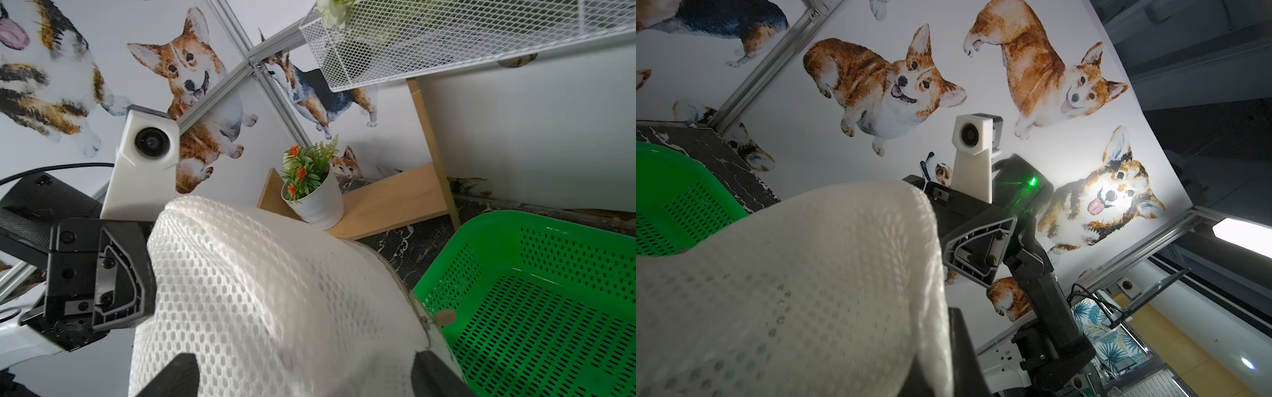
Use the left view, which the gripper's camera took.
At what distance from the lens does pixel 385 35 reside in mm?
359

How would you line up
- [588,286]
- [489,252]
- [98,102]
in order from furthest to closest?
[98,102], [489,252], [588,286]

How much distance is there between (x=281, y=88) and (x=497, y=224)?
647 millimetres

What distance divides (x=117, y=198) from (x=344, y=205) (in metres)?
0.51

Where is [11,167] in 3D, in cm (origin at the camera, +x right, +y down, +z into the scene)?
(-61.9, -5.8, 52.6)

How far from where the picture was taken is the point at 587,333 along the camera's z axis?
36.5 cm

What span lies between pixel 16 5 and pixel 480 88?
861 millimetres

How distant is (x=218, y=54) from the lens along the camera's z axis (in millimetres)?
746

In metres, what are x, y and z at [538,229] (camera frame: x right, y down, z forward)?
(0.312, 0.042, 0.400)

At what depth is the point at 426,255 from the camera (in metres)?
0.56

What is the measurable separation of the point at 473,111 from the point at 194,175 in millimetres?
670

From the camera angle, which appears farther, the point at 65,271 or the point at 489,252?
the point at 489,252

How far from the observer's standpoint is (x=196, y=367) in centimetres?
8.7

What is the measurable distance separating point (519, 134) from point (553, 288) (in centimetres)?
23.2

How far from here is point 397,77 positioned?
1.272ft

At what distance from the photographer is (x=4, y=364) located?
283mm

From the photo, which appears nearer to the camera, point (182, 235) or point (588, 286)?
point (182, 235)

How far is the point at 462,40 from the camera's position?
1.025ft

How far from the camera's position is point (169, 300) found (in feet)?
0.46

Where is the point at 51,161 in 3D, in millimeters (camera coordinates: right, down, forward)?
(-570, -72, 563)

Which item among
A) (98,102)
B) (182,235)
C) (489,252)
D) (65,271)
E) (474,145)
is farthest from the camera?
(98,102)

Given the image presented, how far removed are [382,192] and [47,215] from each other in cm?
56.9
